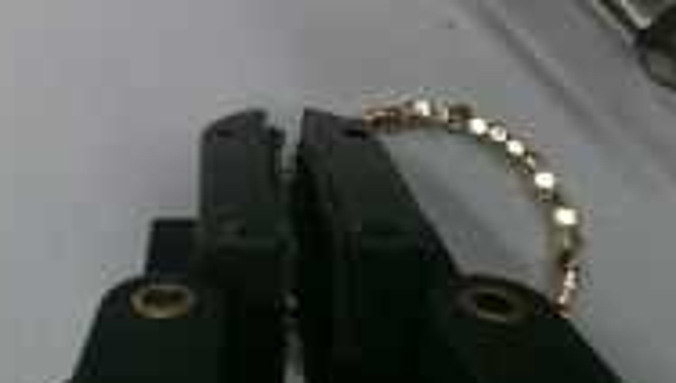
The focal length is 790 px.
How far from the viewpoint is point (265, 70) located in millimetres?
114

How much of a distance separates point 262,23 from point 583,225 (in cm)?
5.3

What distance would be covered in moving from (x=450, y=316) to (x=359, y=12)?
6.1cm

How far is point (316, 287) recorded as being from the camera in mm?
82

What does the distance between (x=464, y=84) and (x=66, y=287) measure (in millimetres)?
63

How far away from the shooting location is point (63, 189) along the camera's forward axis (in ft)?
0.358

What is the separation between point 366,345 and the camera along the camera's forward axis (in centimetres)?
7.5

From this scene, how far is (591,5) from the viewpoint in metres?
0.120

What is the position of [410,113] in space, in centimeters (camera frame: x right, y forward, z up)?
(1.0, 11.5, 1.1)

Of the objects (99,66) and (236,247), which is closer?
(236,247)

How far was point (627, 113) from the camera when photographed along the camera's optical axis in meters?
0.118

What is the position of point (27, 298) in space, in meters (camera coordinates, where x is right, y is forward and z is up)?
(-0.044, 0.107, -0.015)

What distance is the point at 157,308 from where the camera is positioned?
0.215ft

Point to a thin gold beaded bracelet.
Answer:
(525, 171)

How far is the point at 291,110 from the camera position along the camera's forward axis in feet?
0.374

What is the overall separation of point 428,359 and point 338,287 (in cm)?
1.1

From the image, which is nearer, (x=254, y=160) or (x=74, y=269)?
(x=254, y=160)
